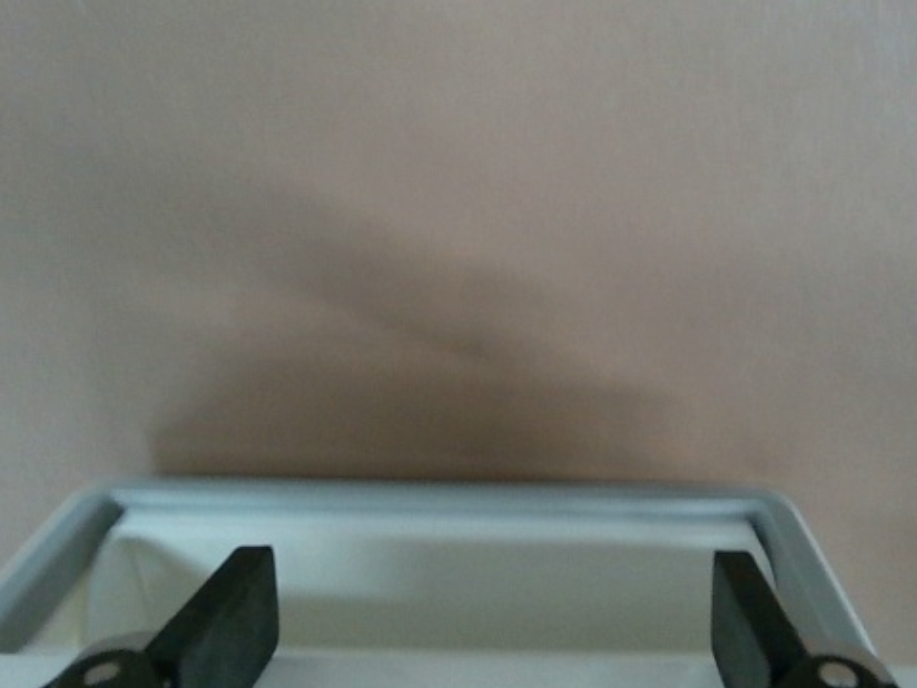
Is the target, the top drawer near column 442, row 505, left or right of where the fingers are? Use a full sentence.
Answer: Measured against the claw, the top drawer near column 442, row 505 lies left.
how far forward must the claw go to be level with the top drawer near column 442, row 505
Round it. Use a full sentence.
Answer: The forward distance from the fingertips along the tool axis to the top drawer near column 442, row 505 is 12 centimetres.
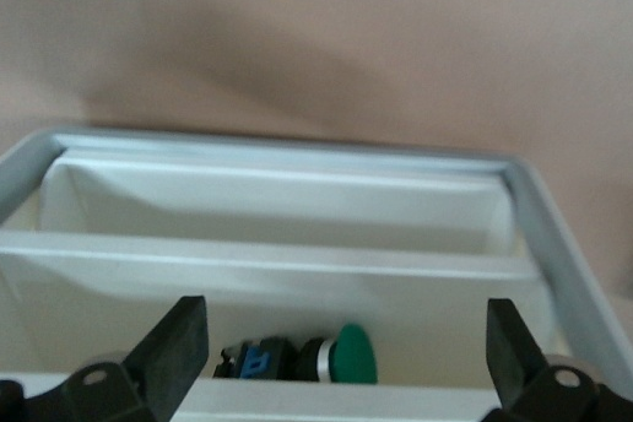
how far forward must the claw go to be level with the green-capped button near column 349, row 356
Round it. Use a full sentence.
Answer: The forward distance from the fingertips along the tool axis to the green-capped button near column 349, row 356 is 6 centimetres.
